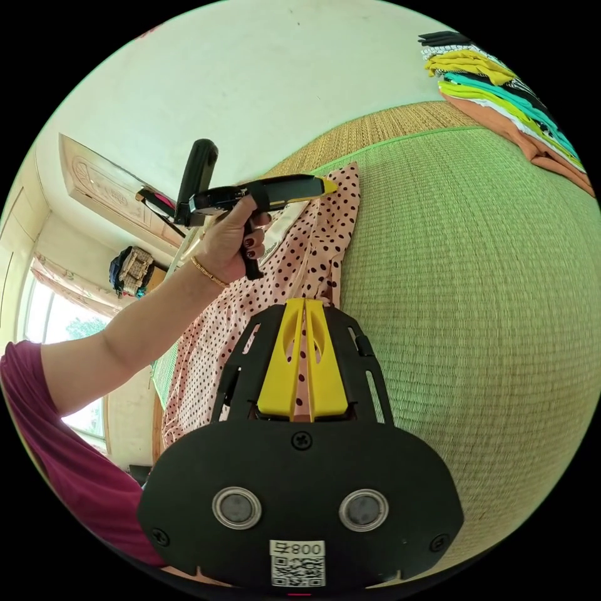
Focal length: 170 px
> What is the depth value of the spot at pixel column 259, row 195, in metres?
approximately 0.160m
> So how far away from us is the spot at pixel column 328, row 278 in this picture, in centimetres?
approximately 20.4cm
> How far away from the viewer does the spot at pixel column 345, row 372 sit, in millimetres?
approximately 72mm
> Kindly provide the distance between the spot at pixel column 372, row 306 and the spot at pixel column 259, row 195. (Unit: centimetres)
approximately 16.6cm
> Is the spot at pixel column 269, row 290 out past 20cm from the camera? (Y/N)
Y
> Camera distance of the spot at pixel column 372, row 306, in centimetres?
approximately 17.3cm
